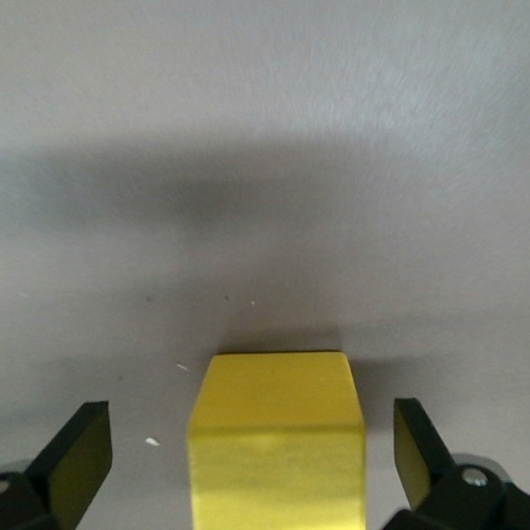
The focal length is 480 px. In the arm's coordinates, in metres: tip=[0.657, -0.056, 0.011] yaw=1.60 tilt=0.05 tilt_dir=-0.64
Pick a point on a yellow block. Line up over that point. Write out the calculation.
Yellow block: at (276, 433)
Going straight down, the gripper lands at: (252, 408)
Error right in the picture ≈ 0.009 m
Error up in the picture ≈ 0.009 m (measured in the arm's xy plane; from this camera angle, the point appears below the landing spot)
Picture right, in the arm's axes = (cos(yaw), sin(yaw)) = (cos(1.60), sin(1.60)) = (-0.029, 1.000)
Picture up, in the arm's axes = (-sin(yaw), cos(yaw)) = (-1.000, -0.029)
Move = error right * picture right + error up * picture up = 0.009 * (-0.029, 1.000) + 0.009 * (-1.000, -0.029) = (-0.009, 0.009) m
Goal = tip + move = (0.657, -0.056) + (-0.009, 0.009) = (0.648, -0.047) m
Length of the move = sqrt((-0.009)^2 + 0.009^2) = 0.013 m
Lined up before the move (within 0.02 m)? 0.013 < 0.02, so yes
